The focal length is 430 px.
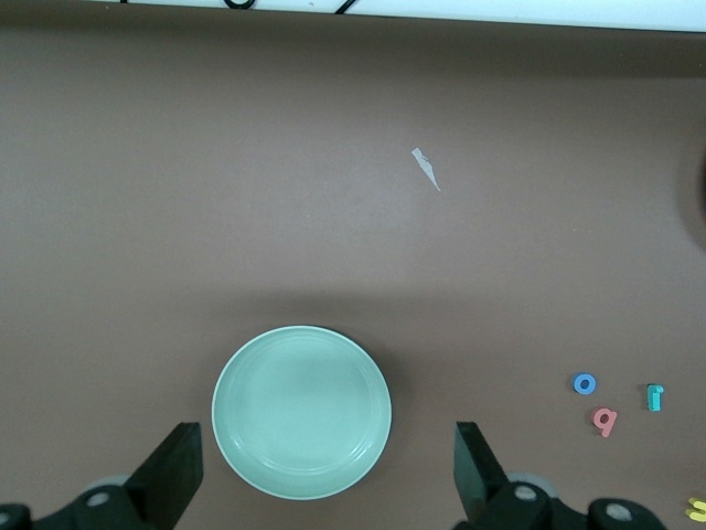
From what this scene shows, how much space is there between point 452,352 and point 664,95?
0.378 meters

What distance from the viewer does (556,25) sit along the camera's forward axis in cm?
47.6

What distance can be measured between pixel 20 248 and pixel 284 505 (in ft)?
1.392

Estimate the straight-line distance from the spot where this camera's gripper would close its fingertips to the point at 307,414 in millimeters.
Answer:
348

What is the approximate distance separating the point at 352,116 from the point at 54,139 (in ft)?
1.100

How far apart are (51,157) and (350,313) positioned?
380 millimetres

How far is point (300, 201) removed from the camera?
0.483 meters

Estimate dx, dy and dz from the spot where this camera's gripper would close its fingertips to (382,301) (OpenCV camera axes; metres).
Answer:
(0.040, -0.025, 0.327)

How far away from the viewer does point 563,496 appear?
50.7 cm

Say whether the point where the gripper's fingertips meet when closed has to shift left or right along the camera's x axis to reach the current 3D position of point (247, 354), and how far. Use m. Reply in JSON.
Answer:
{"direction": "left", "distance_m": 0.111}

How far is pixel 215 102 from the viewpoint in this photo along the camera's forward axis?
0.475 metres

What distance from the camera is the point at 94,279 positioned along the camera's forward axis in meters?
0.486

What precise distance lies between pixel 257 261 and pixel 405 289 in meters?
0.172

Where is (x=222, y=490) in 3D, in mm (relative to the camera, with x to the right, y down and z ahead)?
(-159, 261, 502)

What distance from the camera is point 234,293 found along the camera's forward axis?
48.9 cm

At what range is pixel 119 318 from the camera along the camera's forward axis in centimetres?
48.9

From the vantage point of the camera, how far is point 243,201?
482 millimetres

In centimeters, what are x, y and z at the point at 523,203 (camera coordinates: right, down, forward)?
(19.1, -7.5, 48.6)

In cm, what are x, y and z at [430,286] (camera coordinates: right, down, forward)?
(8.5, 1.9, 49.1)

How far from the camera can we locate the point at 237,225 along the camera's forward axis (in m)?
0.484

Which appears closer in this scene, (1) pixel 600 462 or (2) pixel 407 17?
(2) pixel 407 17

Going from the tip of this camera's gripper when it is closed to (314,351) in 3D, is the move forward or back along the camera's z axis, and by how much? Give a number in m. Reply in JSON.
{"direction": "forward", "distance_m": 0.323}

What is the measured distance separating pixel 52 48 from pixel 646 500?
86.1cm
